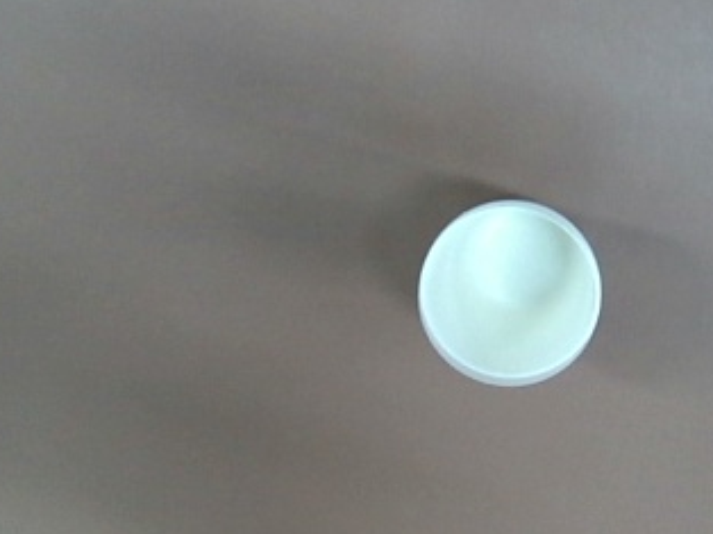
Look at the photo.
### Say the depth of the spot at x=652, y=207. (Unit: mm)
approximately 417 mm

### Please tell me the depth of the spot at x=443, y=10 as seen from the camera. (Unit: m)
approximately 0.424 m

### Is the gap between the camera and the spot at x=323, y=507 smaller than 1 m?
yes

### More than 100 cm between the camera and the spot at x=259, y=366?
no

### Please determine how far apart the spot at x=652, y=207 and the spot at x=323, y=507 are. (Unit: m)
approximately 0.242 m

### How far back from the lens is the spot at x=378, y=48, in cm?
approximately 43.7 cm

